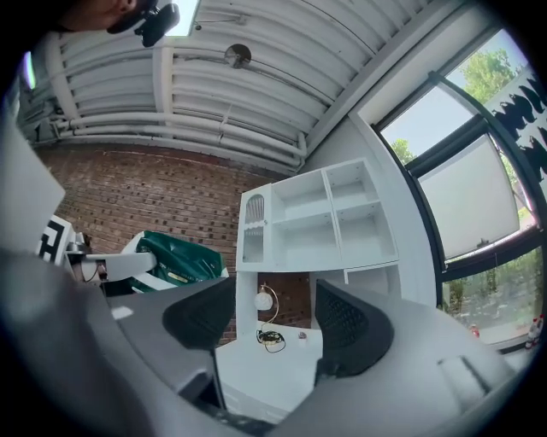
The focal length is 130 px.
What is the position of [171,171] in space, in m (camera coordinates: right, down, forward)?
(-1.107, -0.471, 1.115)

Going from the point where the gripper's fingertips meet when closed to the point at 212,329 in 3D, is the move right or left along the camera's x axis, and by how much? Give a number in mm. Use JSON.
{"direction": "left", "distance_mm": 31}

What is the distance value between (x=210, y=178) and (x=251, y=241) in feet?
2.94

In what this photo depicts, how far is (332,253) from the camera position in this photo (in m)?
0.82

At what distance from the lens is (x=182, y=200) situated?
1.08 meters

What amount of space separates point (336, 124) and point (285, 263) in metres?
1.51

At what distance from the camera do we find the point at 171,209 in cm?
100.6

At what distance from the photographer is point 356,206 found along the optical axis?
635mm

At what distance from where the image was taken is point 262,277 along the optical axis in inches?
43.95

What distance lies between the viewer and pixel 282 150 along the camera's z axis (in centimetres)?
143.9

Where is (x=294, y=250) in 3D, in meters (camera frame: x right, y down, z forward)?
(0.147, 0.263, 0.956)

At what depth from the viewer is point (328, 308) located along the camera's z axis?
68 millimetres

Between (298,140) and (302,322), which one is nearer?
(302,322)

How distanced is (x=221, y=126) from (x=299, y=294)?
185.5 centimetres

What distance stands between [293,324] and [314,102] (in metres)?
2.39

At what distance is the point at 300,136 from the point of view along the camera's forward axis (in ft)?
4.93

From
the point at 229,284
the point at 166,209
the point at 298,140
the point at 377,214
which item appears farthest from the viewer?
the point at 298,140

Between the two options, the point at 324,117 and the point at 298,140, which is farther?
the point at 298,140

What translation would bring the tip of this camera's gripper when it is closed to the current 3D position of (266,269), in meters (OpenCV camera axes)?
(-0.047, 0.270, 0.638)

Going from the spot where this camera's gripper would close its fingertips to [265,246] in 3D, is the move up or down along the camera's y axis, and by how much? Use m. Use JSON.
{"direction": "down", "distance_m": 0.138}

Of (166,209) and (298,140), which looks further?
(298,140)

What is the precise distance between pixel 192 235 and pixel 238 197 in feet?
1.96

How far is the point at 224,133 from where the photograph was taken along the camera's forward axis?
3.881 feet

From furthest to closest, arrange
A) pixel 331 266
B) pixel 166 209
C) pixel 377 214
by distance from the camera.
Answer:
pixel 166 209
pixel 377 214
pixel 331 266

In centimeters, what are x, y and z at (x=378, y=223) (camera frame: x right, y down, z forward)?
(63.6, 4.4, 67.0)

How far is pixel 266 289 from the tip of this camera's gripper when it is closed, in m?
0.91

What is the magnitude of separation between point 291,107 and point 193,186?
54.97 inches
